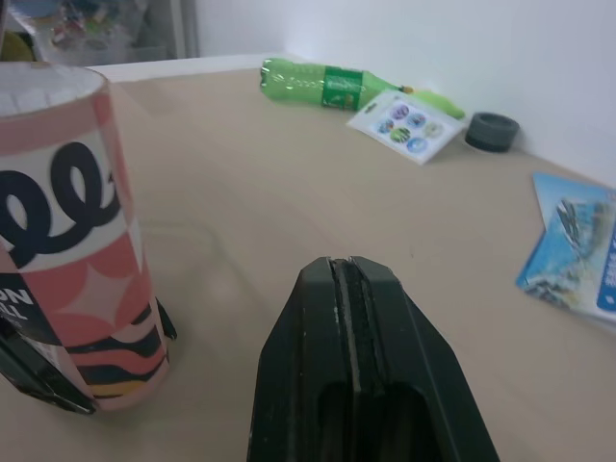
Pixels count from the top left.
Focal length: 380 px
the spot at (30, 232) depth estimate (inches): 5.0
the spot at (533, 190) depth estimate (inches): 18.1
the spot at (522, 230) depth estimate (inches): 15.3
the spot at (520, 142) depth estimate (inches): 21.8
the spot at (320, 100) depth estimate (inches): 24.3
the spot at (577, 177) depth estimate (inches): 19.4
